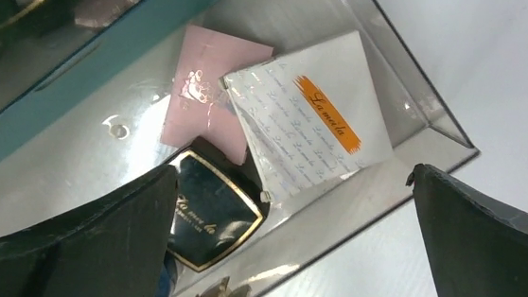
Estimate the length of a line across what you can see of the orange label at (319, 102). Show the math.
Actual span ~ 5.4 cm
Endpoints: (299, 76), (357, 150)
Span in the image = sqrt((357 - 299)**2 + (150 - 76)**2) = 94 px
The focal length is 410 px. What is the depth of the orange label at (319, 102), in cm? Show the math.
Distance from the camera = focal length * actual span / span in the image = 410 * 5.4 / 94 = 23.6 cm
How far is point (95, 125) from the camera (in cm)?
25.9
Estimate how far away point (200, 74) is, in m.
0.24
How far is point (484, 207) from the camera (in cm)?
9.9
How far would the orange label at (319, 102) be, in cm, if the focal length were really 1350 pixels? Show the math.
Distance from the camera = focal length * actual span / span in the image = 1350 * 5.4 / 94 = 77.6 cm
